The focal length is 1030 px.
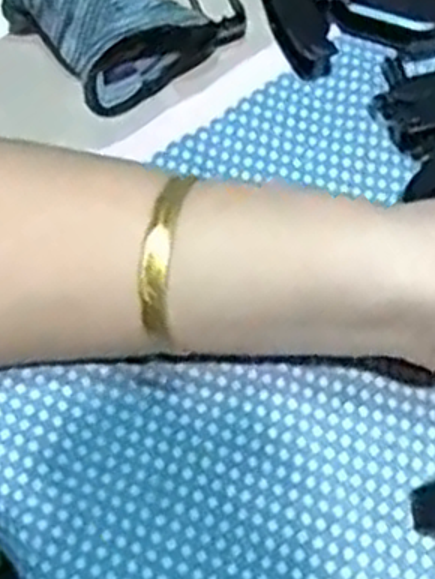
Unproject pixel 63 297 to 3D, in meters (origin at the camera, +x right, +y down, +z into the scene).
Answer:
(-0.047, 0.002, 0.315)

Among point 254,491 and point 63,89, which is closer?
point 254,491

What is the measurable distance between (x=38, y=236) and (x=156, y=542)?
10.1 cm

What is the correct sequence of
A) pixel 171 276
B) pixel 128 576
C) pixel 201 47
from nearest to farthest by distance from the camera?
pixel 171 276 < pixel 128 576 < pixel 201 47

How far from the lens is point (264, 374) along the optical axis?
13.88 inches

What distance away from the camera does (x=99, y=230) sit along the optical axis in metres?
0.313

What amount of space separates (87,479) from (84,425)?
0.017m

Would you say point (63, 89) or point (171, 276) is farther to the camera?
point (63, 89)

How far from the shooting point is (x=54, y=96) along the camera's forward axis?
15.73 inches

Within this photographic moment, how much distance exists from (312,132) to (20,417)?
0.493 feet

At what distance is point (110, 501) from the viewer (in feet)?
1.111

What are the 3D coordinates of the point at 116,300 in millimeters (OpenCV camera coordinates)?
(-30, 3, 311)

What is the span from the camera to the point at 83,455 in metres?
0.345

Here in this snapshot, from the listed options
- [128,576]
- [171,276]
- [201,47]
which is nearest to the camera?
[171,276]

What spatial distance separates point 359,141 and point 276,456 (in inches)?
4.88

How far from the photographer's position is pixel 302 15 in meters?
0.394

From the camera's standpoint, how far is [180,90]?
396 mm

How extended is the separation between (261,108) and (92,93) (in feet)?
0.215

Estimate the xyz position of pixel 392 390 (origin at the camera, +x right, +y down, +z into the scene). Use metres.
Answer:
(0.058, 0.033, 0.349)

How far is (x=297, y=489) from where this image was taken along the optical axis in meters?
0.338

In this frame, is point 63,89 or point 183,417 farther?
point 63,89

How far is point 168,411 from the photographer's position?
1.145 feet

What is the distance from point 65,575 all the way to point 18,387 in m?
0.061
